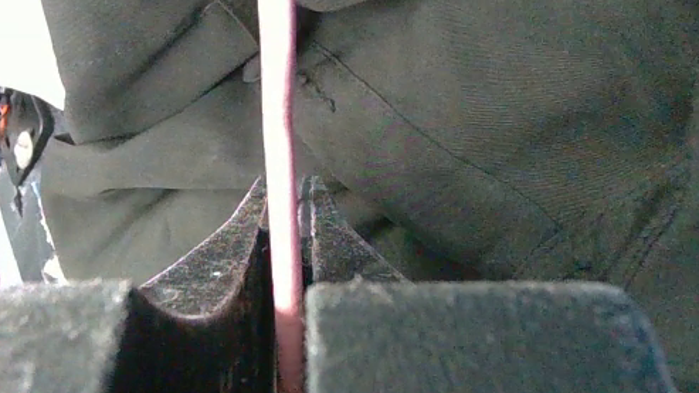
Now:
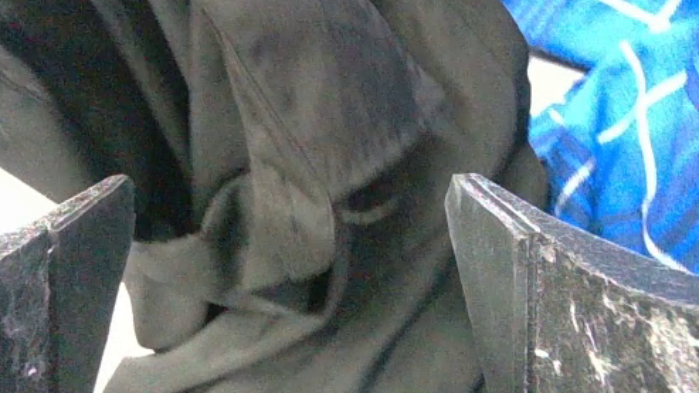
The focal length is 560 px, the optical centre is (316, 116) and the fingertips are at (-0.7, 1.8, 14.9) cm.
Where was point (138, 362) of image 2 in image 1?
[68, 151]
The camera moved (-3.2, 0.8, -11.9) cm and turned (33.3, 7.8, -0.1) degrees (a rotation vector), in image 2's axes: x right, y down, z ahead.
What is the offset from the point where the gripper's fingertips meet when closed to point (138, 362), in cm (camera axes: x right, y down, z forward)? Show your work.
Match in image 1: (68, 151)
Lens distortion: small
With the camera's turn undone = (68, 151) rotated by (-33.3, -7.8, 0.1) degrees = (-114, 558)
Parallax in x = -114 - 138 = -252 px
Pixels from centre = -114 - 316 = -430 px
Depth = (focal length × move right - pixels from centre × move ahead) / parallax = (560 × (-3.2) - (-430) × (-11.9)) / (-252) = (-1792 - 5117) / (-252) = -6909 / (-252) = 27.4 cm
Right of the camera ≈ -8.8 cm
Down from the camera ≈ 12.2 cm
From the fingertips = (right, down, depth) - fingertips = (-8.8, 12.2, 27.4) - (-0.7, 1.8, 14.9) = (-8.1, 10.4, 12.5) cm
Between the fingers? no
